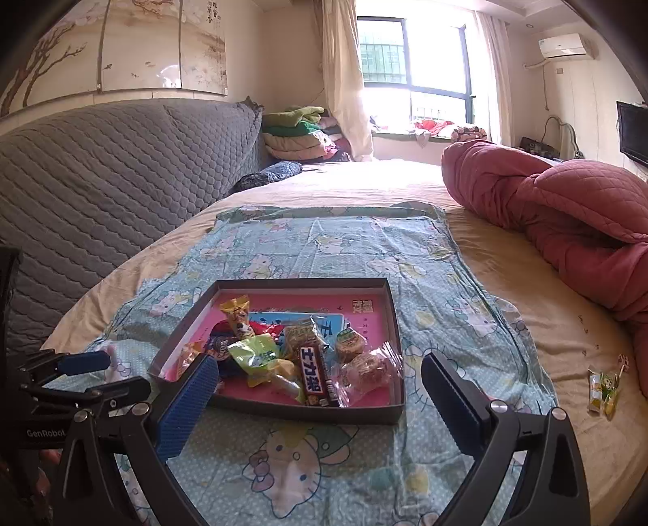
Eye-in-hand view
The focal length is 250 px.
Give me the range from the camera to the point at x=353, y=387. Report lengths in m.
0.230 m.
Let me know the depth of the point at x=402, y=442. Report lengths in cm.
18.9 cm.
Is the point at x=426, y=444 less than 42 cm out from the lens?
Yes.
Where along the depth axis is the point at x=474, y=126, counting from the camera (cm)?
211.1 cm.
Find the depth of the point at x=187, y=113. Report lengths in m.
0.849 m.
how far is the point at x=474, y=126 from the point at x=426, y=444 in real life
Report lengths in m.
3.298 m.
